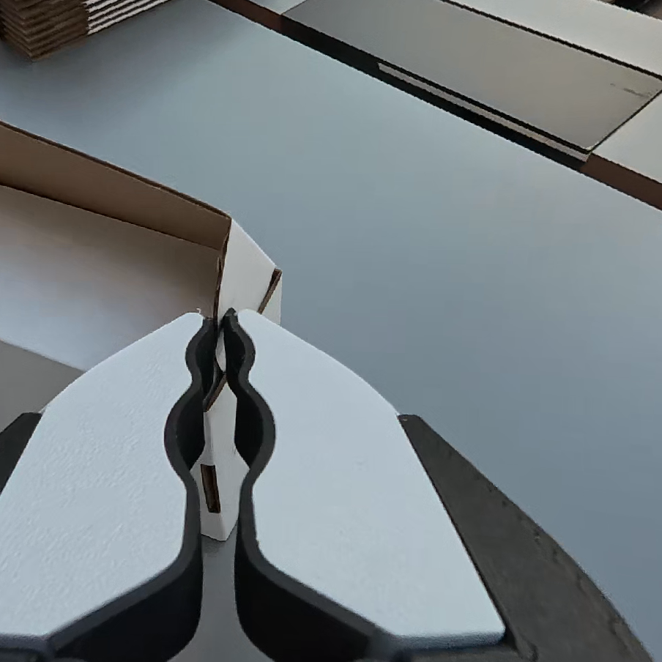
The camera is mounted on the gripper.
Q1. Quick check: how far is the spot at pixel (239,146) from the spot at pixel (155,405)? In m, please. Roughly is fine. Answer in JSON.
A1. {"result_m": 0.31}

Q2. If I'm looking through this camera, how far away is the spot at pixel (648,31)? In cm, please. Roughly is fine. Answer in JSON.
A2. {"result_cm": 46}

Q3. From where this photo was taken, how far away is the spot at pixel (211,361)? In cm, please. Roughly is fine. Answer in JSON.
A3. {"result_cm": 12}

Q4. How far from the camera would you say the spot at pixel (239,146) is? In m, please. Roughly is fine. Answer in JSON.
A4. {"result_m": 0.37}

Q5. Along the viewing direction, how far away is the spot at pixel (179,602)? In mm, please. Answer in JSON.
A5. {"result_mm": 68}

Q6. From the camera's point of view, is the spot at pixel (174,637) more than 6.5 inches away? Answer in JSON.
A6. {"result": false}

